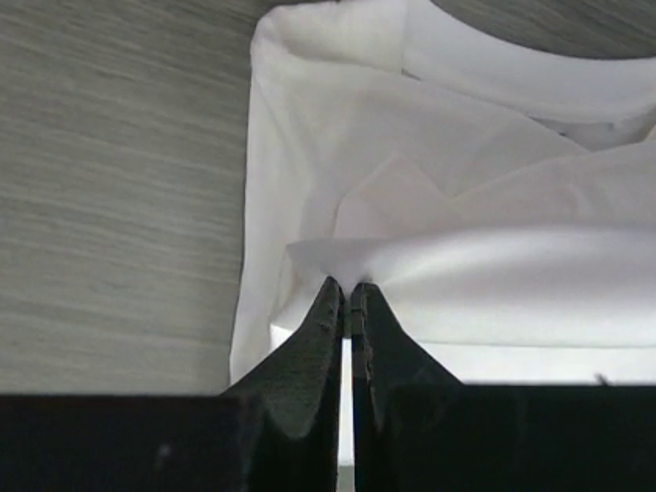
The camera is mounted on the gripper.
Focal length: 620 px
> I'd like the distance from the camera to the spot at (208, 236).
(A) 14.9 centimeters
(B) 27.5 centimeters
(B) 27.5 centimeters
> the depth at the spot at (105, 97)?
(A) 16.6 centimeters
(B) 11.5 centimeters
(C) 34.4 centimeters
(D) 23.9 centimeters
(D) 23.9 centimeters
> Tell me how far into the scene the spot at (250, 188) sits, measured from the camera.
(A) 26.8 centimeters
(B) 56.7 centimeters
(A) 26.8 centimeters
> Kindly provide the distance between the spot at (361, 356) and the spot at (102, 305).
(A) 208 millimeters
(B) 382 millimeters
(A) 208 millimeters
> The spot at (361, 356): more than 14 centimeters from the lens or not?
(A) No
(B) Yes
(A) No
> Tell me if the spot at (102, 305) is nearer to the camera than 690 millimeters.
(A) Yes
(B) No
(A) Yes
